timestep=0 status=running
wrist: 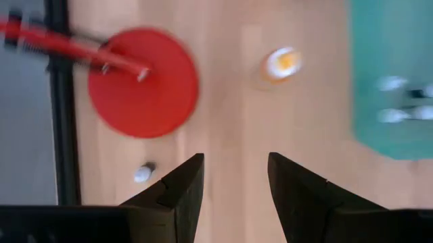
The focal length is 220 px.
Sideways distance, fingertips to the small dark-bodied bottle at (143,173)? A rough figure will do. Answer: left by 11cm
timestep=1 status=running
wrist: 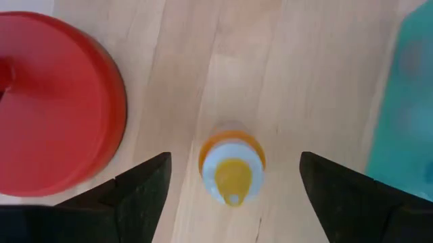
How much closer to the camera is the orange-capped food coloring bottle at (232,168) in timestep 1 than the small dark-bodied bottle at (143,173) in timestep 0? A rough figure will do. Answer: 22cm
